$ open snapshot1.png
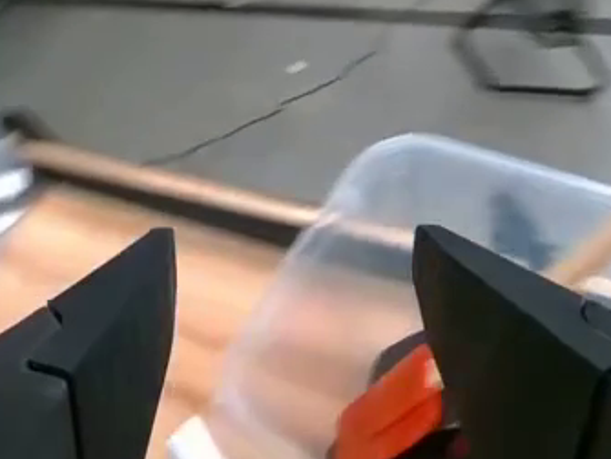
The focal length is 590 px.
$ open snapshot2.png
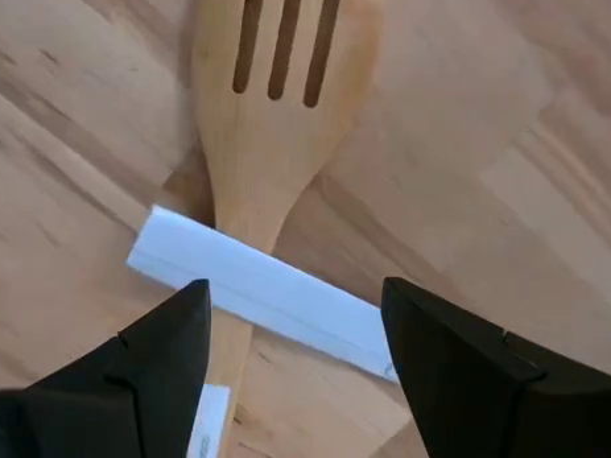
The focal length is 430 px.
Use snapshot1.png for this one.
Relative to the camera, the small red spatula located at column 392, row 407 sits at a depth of 31.4 centimeters.
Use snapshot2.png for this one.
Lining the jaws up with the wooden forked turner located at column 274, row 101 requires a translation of 0.6 centimeters left and 4.2 centimeters up.
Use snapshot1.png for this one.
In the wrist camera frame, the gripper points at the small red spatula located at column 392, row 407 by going down.
